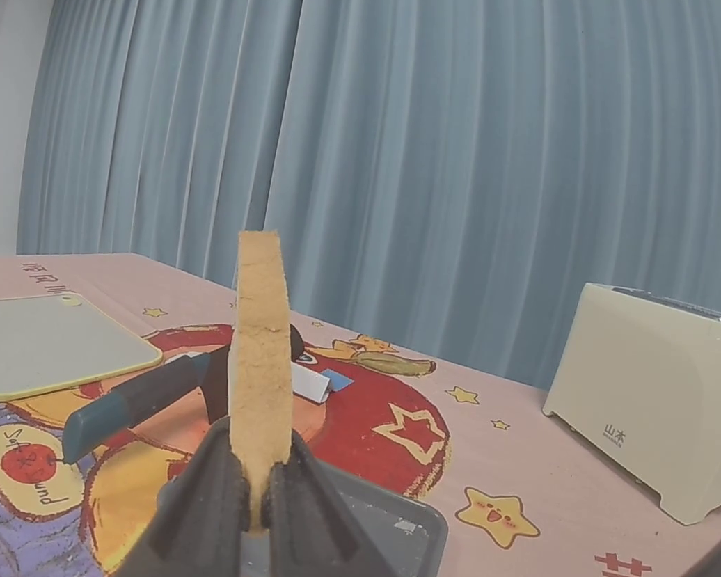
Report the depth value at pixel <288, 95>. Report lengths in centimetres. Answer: 109.7
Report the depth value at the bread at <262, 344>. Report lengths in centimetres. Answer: 8.3
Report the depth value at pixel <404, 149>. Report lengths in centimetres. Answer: 99.9
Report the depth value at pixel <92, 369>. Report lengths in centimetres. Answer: 27.9
